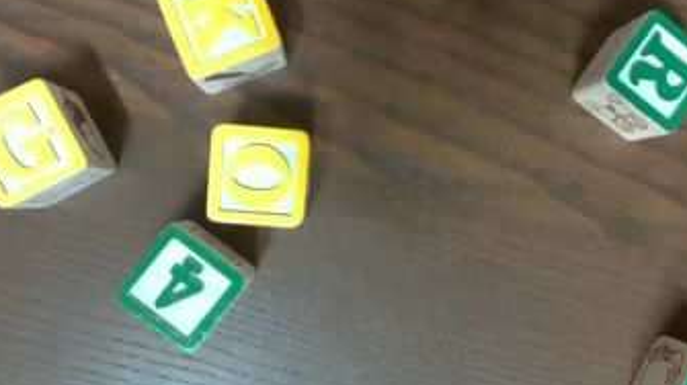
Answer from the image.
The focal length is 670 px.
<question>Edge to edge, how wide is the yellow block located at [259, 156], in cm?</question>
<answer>approximately 3.0 centimetres</answer>
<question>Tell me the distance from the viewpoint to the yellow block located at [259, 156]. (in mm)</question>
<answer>approximately 204 millimetres</answer>
